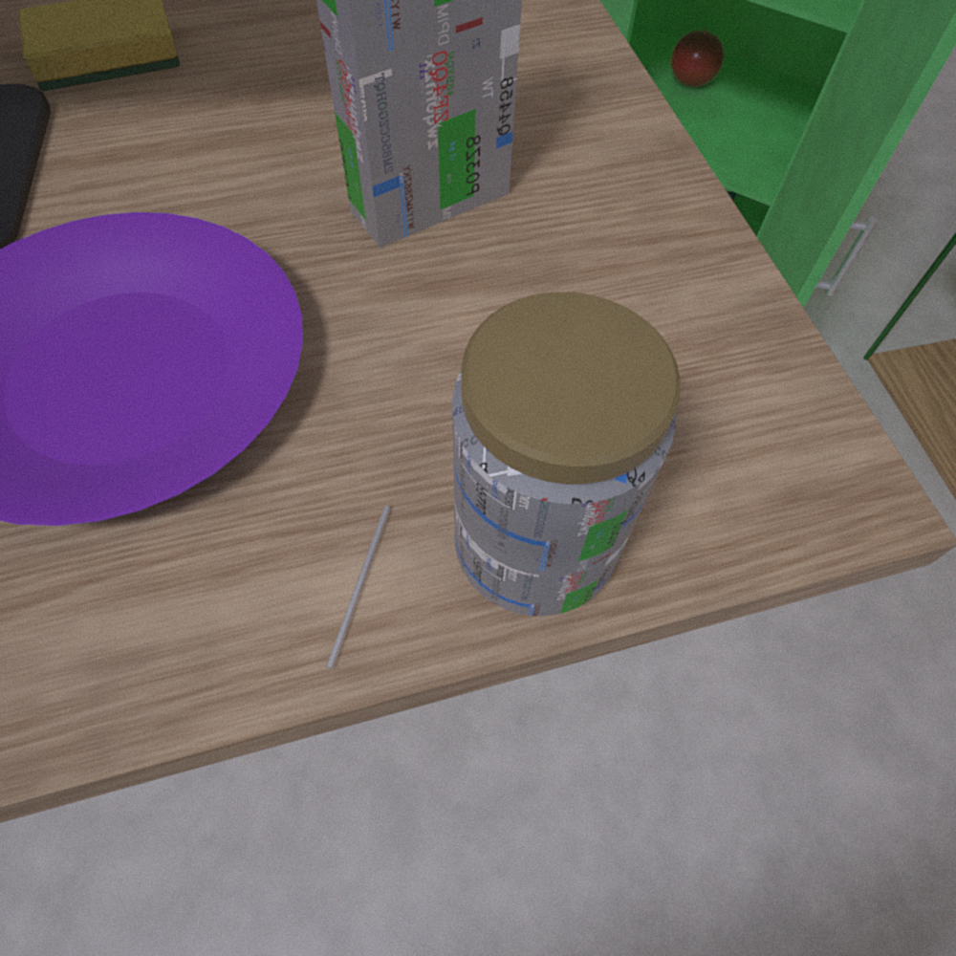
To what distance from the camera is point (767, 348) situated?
1.360 ft

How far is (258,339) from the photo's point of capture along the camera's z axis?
395 millimetres

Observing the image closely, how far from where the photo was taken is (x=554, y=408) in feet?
0.748

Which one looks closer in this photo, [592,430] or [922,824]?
[592,430]

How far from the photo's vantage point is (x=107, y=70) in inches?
20.58

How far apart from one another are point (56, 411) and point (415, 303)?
0.652 ft

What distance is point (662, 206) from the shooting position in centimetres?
47.2

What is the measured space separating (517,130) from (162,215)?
0.798 ft

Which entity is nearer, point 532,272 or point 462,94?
point 462,94

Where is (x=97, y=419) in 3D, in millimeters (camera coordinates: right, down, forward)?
(-196, -30, 376)

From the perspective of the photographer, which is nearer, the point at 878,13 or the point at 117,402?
the point at 117,402

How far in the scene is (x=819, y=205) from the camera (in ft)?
2.827

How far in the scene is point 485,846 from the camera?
2.888 feet

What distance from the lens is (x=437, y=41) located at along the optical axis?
36.3cm

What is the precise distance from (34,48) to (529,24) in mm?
356

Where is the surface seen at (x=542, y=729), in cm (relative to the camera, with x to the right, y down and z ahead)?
(8.4, 32.6, 94.9)
